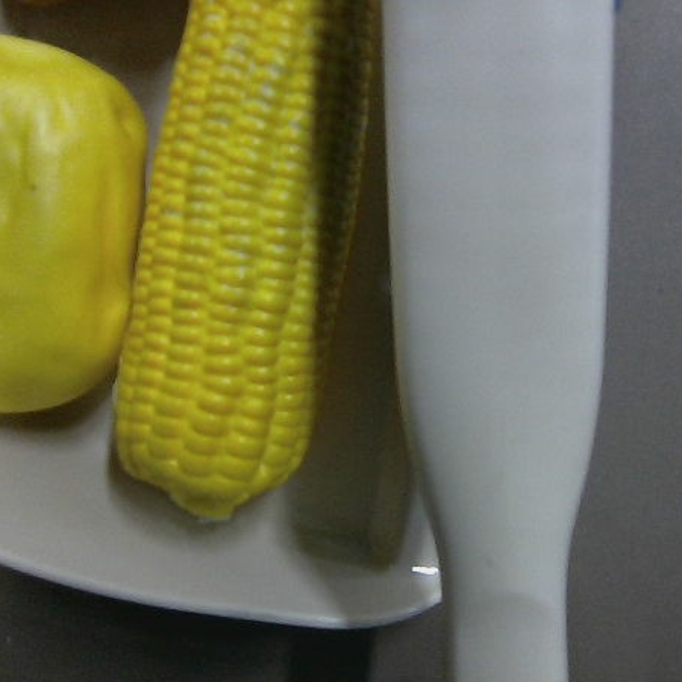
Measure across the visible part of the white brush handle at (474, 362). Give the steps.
Physical size ≈ 3.7 cm
Opposite edges: (397, 362), (600, 362)
Apparent size = 600 - 397 = 203 px
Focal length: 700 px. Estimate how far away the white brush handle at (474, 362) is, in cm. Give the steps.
Distance from the camera = focal length × physical size / apparent size = 700 × 3.7 / 203 = 12.8 cm
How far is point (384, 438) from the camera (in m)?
0.21
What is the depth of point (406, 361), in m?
0.13
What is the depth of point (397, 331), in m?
0.13
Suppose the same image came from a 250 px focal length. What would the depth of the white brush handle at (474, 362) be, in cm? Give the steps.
Distance from the camera = focal length × physical size / apparent size = 250 × 3.7 / 203 = 4.6 cm
